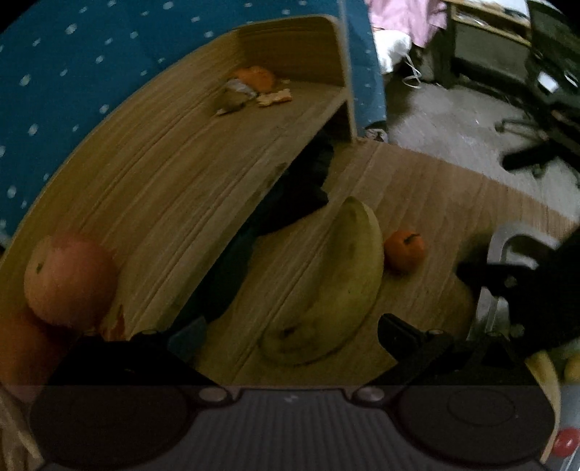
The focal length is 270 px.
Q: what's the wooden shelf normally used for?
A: Holding or storing things
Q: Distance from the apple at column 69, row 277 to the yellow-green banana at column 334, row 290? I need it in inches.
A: That's roughly 6.2 inches.
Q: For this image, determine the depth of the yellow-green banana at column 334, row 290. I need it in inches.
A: I'd say 6.3 inches.
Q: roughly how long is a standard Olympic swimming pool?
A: 50 metres
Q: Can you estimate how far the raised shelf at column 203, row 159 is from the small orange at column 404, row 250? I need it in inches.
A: Best guess: 6.4 inches.
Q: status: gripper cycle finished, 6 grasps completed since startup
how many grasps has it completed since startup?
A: 6 grasps
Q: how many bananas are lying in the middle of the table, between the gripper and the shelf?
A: There is one banana there.
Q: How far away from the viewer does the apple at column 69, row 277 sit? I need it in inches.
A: The depth is 4.4 inches.
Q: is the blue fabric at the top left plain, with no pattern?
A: No, it has small white marks all over it.
